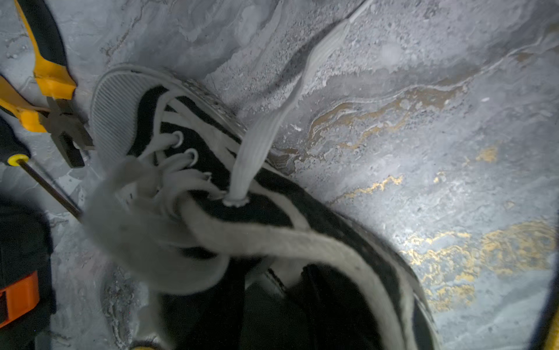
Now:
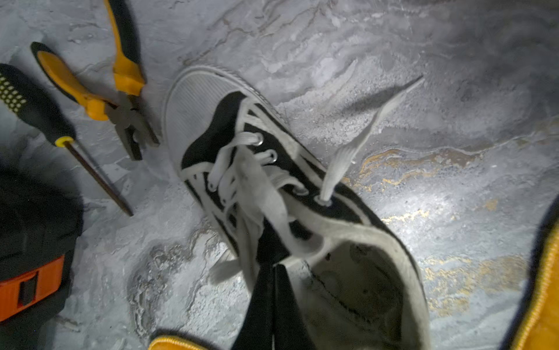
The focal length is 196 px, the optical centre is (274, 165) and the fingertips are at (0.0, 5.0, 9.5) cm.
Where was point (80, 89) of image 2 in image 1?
[19, 103]
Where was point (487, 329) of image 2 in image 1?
[506, 325]
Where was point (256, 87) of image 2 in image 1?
[178, 65]
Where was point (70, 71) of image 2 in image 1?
[14, 89]
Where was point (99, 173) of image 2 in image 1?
[55, 188]
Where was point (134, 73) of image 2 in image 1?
[60, 75]
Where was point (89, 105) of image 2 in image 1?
[23, 117]
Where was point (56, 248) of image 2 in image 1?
[20, 268]
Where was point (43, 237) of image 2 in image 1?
[1, 257]
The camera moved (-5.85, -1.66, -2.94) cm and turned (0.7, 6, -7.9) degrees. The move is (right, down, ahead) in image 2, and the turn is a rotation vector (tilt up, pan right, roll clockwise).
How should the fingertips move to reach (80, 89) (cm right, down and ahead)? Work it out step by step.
Same point in image 1: (19, 103)
Lens distortion: small
Without the rotation = (19, 103) rotated by (-0.7, -6, 7.9) degrees = (-30, 55)
Disparity in x = -30 − 80 = -110 px
Pixels from centre = -30 − 274 = -304 px
Depth = (focal length × move right − pixels from centre × move ahead) ÷ disparity = (196 × (-5.85) − (-304) × (-2.94)) ÷ (-110) = (-1146.6 − 893.76) ÷ (-110) = -2040.36 ÷ (-110) = 18.5 cm
Right of the camera ≈ -18.4 cm
Down from the camera ≈ -6.8 cm
From the fingertips = (right, down, depth) − fingertips = (-18.4, -6.8, 18.5) − (0.0, 5.0, 9.5) = (-18.4, -11.8, 9.0) cm
If I closed now, would that point be between the fingertips? no
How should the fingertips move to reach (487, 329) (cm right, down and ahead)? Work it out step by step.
Same point in image 1: (506, 325)
Lens distortion: small
Without the rotation = (506, 325) rotated by (-0.7, -6, 7.9) degrees = (443, 339)
Disparity in x = 443 − 487 = -44 px
Pixels from centre = 443 − 274 = 169 px
Depth = (focal length × move right − pixels from centre × move ahead) ÷ disparity = (196 × (-5.85) − 169 × (-2.94)) ÷ (-44) = (-1146.6 − (-496.86)) ÷ (-44) = -649.74 ÷ (-44) = 14.8 cm
Right of the camera ≈ 16.1 cm
Down from the camera ≈ 11.6 cm
From the fingertips = (right, down, depth) − fingertips = (16.1, 11.6, 14.8) − (0.0, 5.0, 9.5) = (16.1, 6.6, 5.3) cm
If I closed now, would that point be between the fingertips? no
